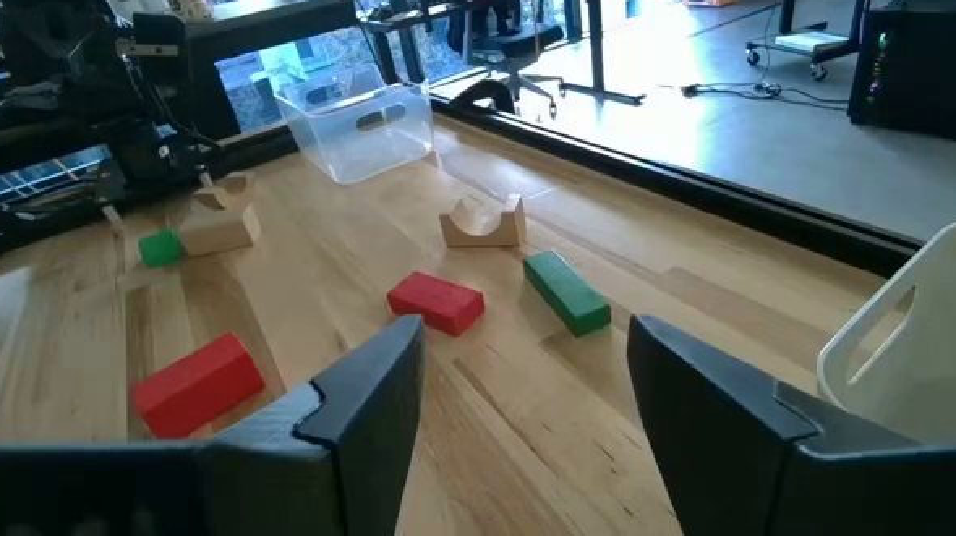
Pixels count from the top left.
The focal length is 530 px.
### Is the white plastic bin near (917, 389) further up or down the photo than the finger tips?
down

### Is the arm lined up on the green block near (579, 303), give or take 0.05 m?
no

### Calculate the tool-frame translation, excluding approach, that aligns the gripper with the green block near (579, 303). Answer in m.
0.047 m to the right, 0.089 m down

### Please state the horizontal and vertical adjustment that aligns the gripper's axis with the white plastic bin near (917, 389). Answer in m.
0.190 m to the right, 0.091 m down

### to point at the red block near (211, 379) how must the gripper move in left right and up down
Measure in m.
0.165 m to the left, 0.120 m down

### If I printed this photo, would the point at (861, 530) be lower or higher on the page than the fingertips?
lower

